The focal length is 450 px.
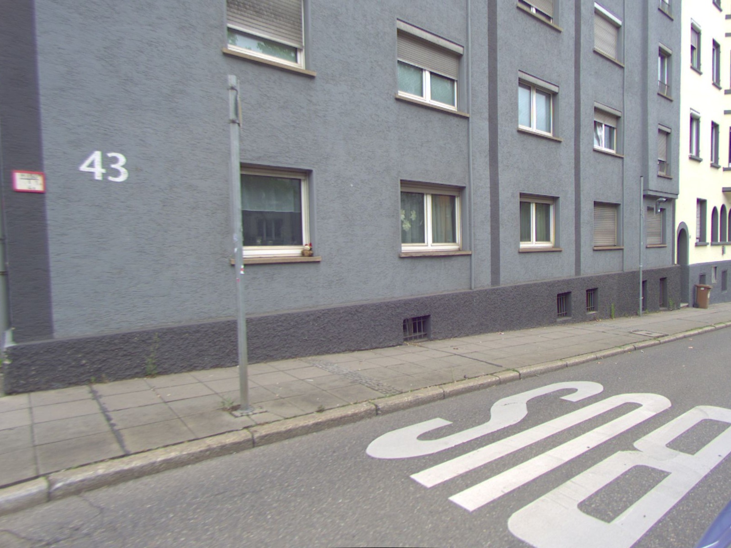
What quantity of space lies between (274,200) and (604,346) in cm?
636

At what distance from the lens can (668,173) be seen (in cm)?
1493

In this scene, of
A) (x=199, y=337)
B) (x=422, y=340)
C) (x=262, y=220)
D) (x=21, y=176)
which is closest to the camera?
(x=21, y=176)

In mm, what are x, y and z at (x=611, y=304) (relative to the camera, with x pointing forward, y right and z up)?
(12793, 7104, -846)

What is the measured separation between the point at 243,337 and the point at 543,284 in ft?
24.3

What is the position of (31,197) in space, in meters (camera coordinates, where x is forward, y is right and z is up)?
(4.79, -3.41, 0.76)

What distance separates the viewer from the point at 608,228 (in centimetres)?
1310

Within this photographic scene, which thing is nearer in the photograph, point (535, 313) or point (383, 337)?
point (383, 337)

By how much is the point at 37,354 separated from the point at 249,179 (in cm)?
327

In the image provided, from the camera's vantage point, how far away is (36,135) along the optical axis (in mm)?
4799

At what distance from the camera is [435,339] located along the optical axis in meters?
8.21

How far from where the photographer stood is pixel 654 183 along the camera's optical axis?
14.2m

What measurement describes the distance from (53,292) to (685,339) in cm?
1168

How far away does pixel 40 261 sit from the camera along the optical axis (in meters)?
4.83

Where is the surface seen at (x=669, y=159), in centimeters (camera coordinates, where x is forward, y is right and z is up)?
(1524, 1052, 382)

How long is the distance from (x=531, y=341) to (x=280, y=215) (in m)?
5.47

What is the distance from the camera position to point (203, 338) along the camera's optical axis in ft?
19.1

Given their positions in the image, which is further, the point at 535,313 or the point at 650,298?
the point at 650,298

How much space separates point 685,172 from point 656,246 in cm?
378

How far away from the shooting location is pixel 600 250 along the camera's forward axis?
12.5 metres

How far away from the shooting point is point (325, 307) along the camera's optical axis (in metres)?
6.92

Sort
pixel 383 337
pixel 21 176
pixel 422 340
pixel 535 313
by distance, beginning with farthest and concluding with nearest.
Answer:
pixel 535 313 > pixel 422 340 > pixel 383 337 > pixel 21 176

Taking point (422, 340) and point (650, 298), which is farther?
point (650, 298)
